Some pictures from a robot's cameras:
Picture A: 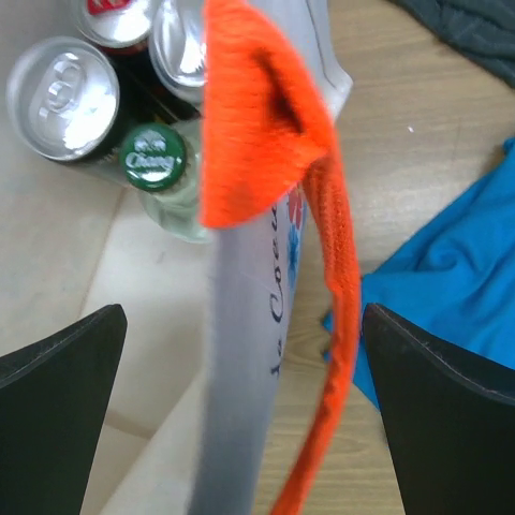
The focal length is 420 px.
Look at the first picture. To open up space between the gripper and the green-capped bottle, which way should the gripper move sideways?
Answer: right
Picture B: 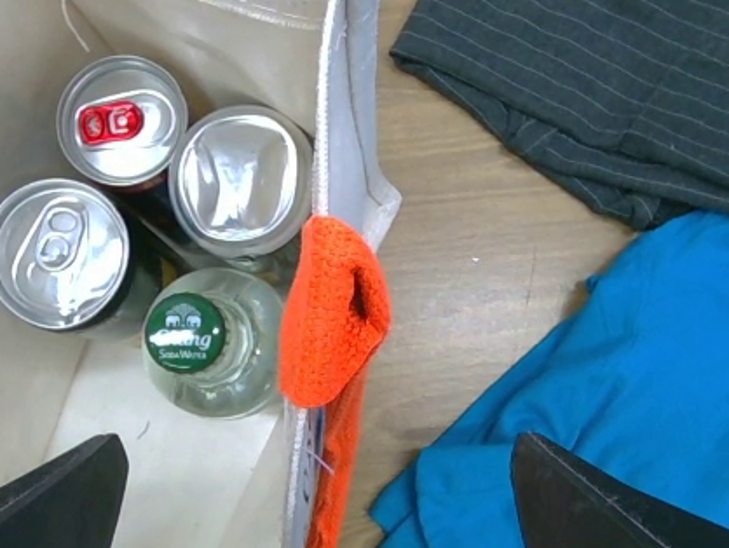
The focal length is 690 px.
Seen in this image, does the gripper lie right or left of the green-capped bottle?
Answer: right
